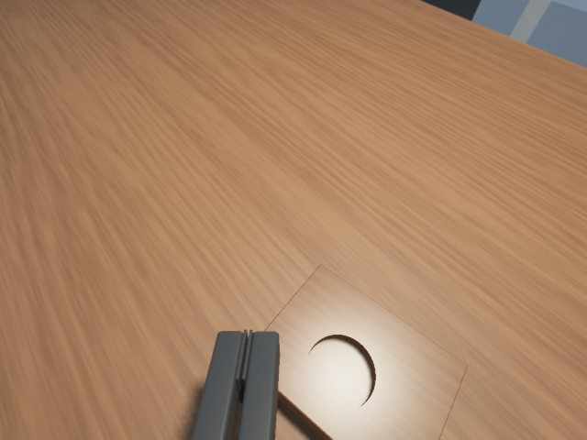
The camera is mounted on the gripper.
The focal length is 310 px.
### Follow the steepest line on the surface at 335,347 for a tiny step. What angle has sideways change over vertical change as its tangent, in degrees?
90

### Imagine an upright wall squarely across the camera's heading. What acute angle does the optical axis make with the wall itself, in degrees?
38

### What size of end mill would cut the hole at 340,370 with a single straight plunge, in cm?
3

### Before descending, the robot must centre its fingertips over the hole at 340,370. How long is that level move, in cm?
4

